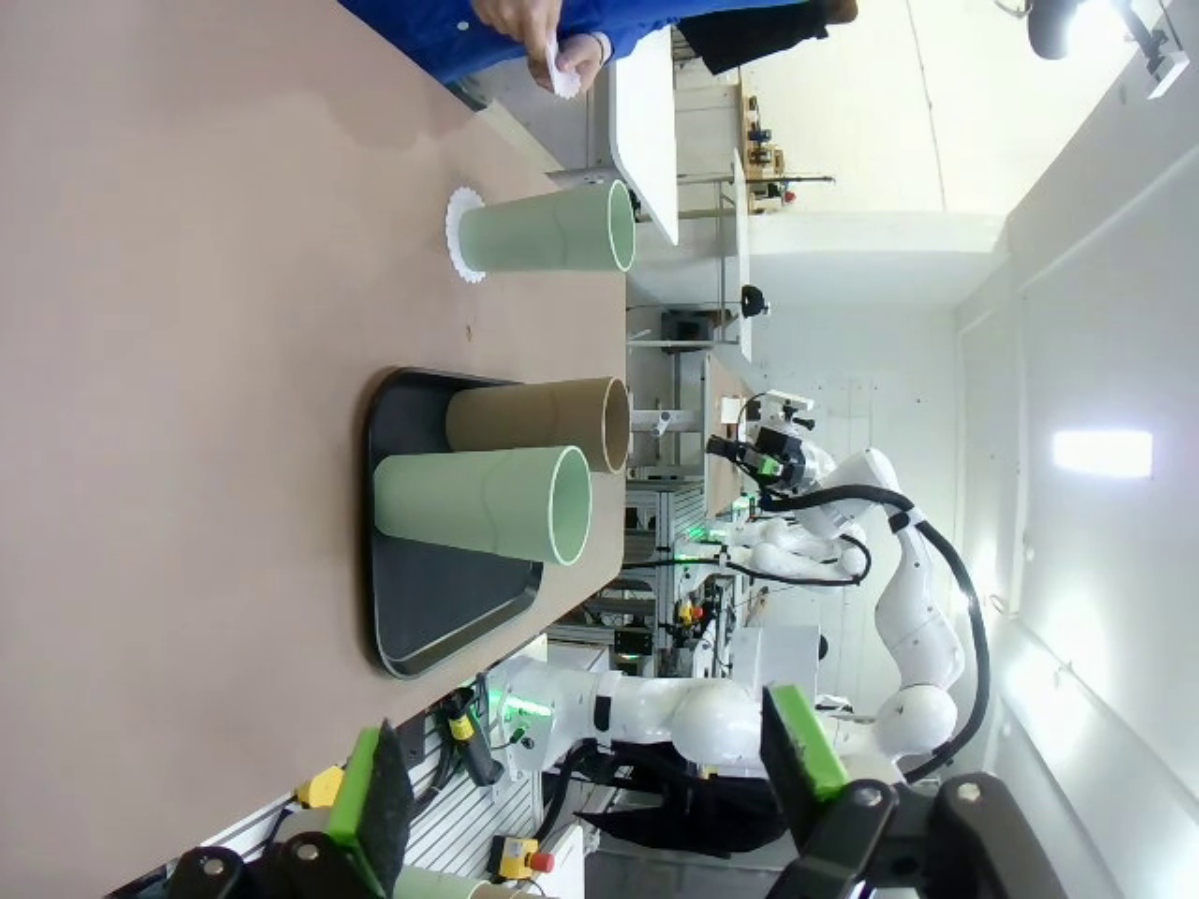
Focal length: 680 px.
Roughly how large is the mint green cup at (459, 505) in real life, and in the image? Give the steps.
True size ≈ 16.2 cm
Opposite edges: (375, 505), (591, 505)
Size in pixels = 591 - 375 = 216 px
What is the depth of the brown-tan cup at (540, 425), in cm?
61.3
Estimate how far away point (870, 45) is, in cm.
354.9
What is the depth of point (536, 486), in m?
0.434
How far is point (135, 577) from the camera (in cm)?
30.2
